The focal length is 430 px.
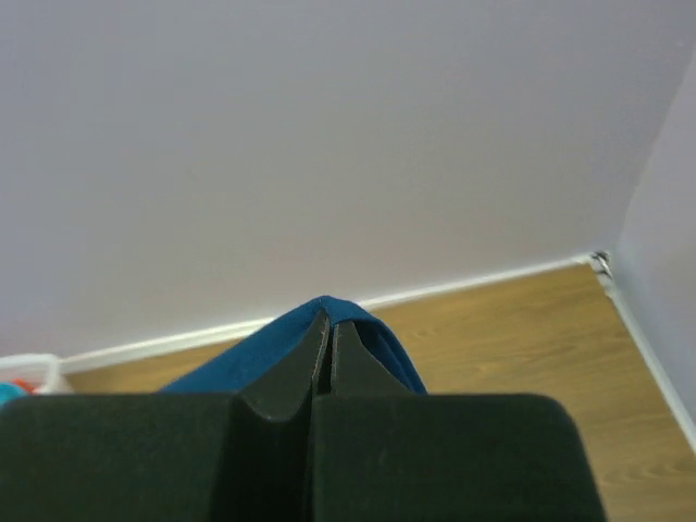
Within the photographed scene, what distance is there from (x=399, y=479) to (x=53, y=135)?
1.727ft

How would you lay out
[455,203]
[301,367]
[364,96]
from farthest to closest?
[455,203] > [364,96] > [301,367]

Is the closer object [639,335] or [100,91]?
[100,91]

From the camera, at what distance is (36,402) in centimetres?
3.4

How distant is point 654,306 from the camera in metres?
0.59

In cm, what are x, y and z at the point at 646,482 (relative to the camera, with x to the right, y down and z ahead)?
(34.0, 25.2, 48.5)

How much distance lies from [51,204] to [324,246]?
1.117ft

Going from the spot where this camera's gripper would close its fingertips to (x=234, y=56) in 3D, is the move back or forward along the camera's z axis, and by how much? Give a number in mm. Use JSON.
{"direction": "forward", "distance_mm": 234}

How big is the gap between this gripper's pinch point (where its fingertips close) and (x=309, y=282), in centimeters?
52.7

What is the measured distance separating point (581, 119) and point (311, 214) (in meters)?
0.33

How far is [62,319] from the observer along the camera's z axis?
70.5 centimetres

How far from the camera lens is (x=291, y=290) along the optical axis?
688 mm

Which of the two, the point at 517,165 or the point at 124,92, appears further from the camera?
the point at 517,165

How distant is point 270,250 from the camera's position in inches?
23.88

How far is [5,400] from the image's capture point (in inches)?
25.47

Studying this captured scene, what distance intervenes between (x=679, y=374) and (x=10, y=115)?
2.669 ft

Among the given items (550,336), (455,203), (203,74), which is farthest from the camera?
(550,336)

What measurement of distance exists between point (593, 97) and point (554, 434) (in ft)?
1.68

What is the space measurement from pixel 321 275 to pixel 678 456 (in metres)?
0.50

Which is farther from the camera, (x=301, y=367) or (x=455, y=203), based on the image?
(x=455, y=203)

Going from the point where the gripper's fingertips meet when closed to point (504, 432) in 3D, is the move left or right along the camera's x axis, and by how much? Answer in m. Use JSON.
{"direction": "right", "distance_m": 0.018}

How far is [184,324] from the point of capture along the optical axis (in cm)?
74.6

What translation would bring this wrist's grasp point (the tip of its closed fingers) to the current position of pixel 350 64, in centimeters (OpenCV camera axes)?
(0.6, -20.6, 24.9)

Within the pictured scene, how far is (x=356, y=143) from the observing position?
47.1cm

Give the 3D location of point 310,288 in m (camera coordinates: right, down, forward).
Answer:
(-0.065, 0.041, 0.686)

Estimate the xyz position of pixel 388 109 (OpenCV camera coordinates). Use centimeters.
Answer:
(3.9, -15.9, 44.0)

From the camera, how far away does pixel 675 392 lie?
535mm
